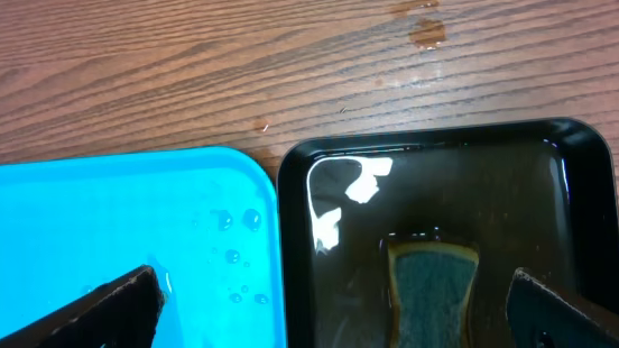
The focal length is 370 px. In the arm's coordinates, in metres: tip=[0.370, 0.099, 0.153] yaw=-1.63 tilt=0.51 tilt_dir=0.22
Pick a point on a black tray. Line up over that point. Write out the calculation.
Black tray: at (588, 177)
Going straight down, the gripper lands at: (368, 217)
Gap right in the image ~ 0.131 m
Gap up in the image ~ 0.028 m
Image right, in the arm's axes = (cos(yaw), sin(yaw)) = (cos(-1.63), sin(-1.63)) = (-0.059, -0.998)
Image up, in the arm's axes = (-sin(yaw), cos(yaw)) = (0.998, -0.059)
Move = gap right * image right + gap up * image up = 0.131 * (-0.059, -0.998) + 0.028 * (0.998, -0.059) = (0.020, -0.132) m
Target = tip + move = (0.370, 0.099) + (0.020, -0.132) = (0.390, -0.033) m
Length of the move = sqrt(0.020**2 + (-0.132)**2) = 0.134 m
Lined up before the move (within 0.02 m)? 0.134 >= 0.02, so no
